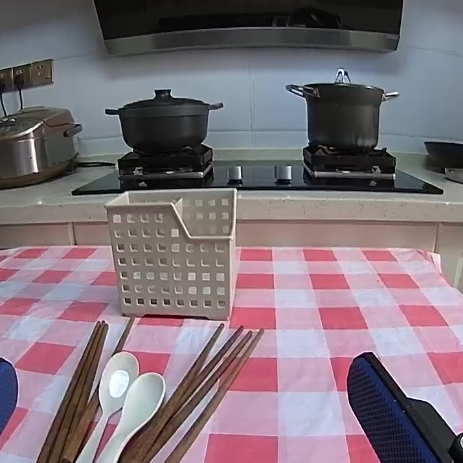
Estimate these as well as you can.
Input: Who is nearer to the camera, the white spoon at [146, 392] or the beige perforated utensil basket at [175, 237]?
Output: The white spoon
Input: The beige perforated utensil basket at [175, 237] less wide than 36 centimetres? (Y/N)
Output: Y
